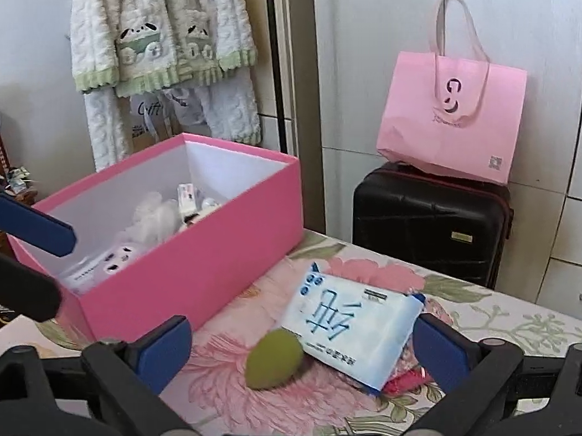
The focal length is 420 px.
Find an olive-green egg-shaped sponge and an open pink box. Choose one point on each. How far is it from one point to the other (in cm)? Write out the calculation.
Olive-green egg-shaped sponge: at (275, 359), depth ~ 31.7 cm
Open pink box: at (206, 263), depth ~ 37.4 cm
Gap across the image ~ 9.9 cm
Depth gap = 37.4 - 31.7 = 5.7 cm
Total distance = sqrt(gap across the image**2 + depth gap**2) = sqrt(9.9**2 + 5.7**2) = 11.4 cm
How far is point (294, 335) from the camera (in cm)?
33.1
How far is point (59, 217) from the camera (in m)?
0.427
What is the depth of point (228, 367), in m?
0.348
